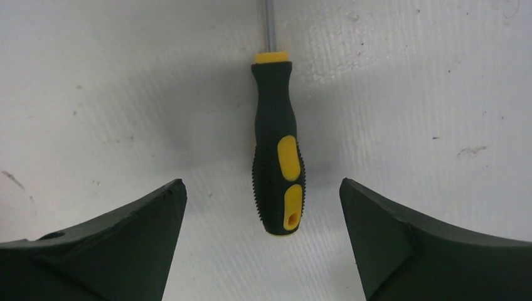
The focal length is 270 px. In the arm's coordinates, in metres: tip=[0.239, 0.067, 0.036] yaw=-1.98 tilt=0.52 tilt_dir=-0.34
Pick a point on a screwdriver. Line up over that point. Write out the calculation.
Screwdriver: pixel (278, 172)
Where the gripper would land: (264, 185)
Error right in the picture ~ 0.008 m
Error up in the picture ~ 0.010 m
Picture right, in the arm's axes = (cos(yaw), sin(yaw)) = (cos(-1.98), sin(-1.98)) = (-0.398, -0.917)
Picture up, in the arm's axes = (-sin(yaw), cos(yaw)) = (0.917, -0.398)
Move = error right * picture right + error up * picture up = 0.008 * (-0.398, -0.917) + 0.010 * (0.917, -0.398) = (0.006, -0.011) m
Target = tip + move = (0.239, 0.067) + (0.006, -0.011) = (0.245, 0.056) m
Length of the move = sqrt(0.006**2 + (-0.011)**2) = 0.013 m
Lined up before moving (within 0.02 m)? 0.013 < 0.02, so yes
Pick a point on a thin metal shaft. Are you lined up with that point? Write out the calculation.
Thin metal shaft: pixel (270, 20)
Where the gripper would land: (264, 185)
Error right in the picture ~ 0.003 m
Error up in the picture ~ 0.084 m
Picture right, in the arm's axes = (cos(yaw), sin(yaw)) = (cos(-1.98), sin(-1.98)) = (-0.398, -0.917)
Picture up, in the arm's axes = (-sin(yaw), cos(yaw)) = (0.917, -0.398)
Move = error right * picture right + error up * picture up = 0.003 * (-0.398, -0.917) + 0.084 * (0.917, -0.398) = (0.076, -0.036) m
Target = tip + move = (0.239, 0.067) + (0.076, -0.036) = (0.315, 0.031) m
Length of the move = sqrt(0.076**2 + (-0.036)**2) = 0.084 m
Lined up (within 0.02 m)? 0.084 >= 0.02, so no
